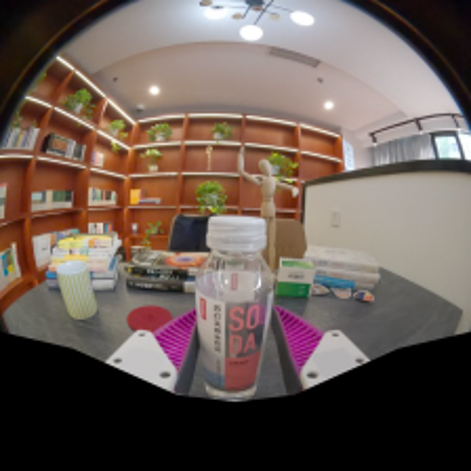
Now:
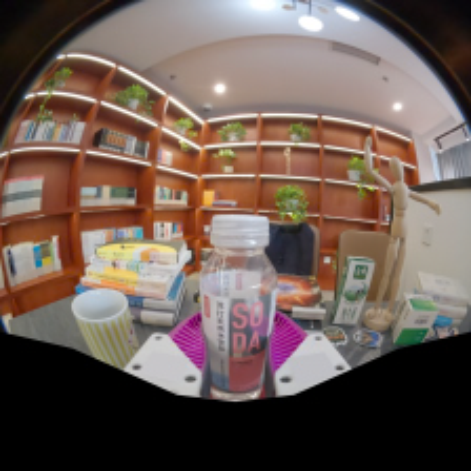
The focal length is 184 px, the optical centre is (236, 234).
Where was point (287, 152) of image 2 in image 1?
[208, 150]
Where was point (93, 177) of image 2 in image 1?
[40, 182]
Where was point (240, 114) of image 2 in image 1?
[169, 114]
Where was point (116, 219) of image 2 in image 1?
[57, 223]
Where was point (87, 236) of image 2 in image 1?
[37, 241]
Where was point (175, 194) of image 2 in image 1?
[105, 195]
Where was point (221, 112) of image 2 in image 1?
[152, 112]
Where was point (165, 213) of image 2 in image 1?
[97, 214]
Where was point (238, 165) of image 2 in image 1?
[163, 163]
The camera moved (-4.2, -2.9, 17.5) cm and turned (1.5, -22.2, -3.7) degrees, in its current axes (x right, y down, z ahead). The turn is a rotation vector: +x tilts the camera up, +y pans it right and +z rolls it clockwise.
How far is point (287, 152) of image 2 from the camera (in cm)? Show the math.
Same point in image 1: (208, 150)
Lens distortion: too large to triangulate
Estimated depth ~ 208.5 cm
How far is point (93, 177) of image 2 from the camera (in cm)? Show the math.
Same point in image 1: (40, 182)
Lens distortion: too large to triangulate
Estimated depth ~ 115.4 cm
